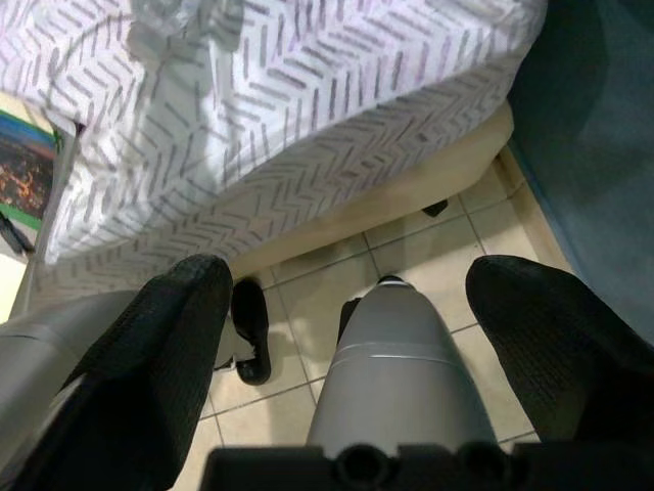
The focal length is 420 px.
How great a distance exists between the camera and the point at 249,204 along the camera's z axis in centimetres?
41.8

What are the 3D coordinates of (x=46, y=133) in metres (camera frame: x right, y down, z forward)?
(-0.260, -0.101, 0.372)

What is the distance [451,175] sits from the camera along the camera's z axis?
0.570 m

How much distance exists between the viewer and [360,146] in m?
0.400

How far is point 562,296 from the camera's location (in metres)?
0.074

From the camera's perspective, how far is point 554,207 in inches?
24.83

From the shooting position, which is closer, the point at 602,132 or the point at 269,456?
the point at 269,456

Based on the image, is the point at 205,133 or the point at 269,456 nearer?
the point at 269,456

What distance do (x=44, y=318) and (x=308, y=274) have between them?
0.507 meters

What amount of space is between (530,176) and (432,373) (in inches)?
22.18

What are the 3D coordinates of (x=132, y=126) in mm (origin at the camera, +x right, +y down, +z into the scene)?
(-182, -108, 375)

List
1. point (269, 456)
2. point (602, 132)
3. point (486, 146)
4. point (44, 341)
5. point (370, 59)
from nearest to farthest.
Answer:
point (269, 456) < point (44, 341) < point (370, 59) < point (602, 132) < point (486, 146)

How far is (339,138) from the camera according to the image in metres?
0.379

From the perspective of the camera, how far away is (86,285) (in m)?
0.449

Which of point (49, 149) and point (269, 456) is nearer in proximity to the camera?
point (269, 456)

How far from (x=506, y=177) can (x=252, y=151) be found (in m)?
0.536

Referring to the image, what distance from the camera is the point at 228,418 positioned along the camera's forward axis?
779 millimetres

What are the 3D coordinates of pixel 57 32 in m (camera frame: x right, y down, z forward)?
(-0.270, -0.210, 0.402)

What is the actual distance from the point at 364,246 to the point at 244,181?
0.432 meters

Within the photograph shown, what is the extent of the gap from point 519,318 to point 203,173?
0.334m

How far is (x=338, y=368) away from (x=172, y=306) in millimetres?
163

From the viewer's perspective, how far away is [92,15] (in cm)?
39.7

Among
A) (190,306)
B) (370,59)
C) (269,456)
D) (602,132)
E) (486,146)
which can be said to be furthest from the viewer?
(486,146)
